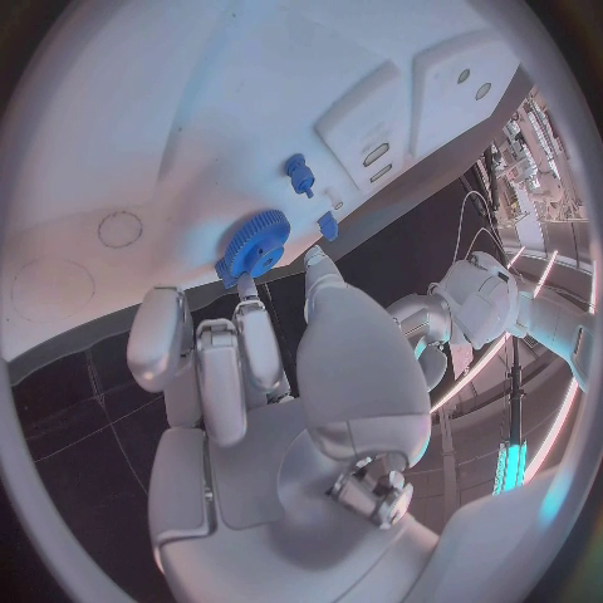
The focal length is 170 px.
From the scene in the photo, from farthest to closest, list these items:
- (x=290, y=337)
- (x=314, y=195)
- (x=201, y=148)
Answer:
1. (x=290, y=337)
2. (x=314, y=195)
3. (x=201, y=148)

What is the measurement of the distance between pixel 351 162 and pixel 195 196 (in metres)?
0.109

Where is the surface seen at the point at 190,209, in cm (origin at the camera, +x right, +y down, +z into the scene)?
(-6.0, -4.2, 8.0)

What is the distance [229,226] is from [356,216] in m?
0.222

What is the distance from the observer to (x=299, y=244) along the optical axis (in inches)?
9.71

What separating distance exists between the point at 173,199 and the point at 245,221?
6.4cm

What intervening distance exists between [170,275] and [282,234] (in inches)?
4.01

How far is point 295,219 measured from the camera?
170 millimetres

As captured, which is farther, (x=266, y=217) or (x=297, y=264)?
(x=297, y=264)

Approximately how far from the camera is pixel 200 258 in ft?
0.429

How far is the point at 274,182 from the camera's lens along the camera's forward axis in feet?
0.339

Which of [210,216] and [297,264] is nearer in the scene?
[210,216]

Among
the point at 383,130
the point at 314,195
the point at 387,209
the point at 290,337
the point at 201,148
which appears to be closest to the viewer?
the point at 201,148

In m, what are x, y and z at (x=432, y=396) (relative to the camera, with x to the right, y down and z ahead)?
(0.925, 0.515, 0.854)

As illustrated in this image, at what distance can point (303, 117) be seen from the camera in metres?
0.066

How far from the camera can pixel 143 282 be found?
10.2cm

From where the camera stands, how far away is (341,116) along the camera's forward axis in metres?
0.068

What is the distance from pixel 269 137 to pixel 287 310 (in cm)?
92.6

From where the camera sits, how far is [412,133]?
0.097 meters

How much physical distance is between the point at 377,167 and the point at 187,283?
0.679 feet

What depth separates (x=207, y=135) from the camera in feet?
0.166

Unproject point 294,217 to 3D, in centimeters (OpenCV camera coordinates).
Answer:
(-0.1, -6.8, 16.5)
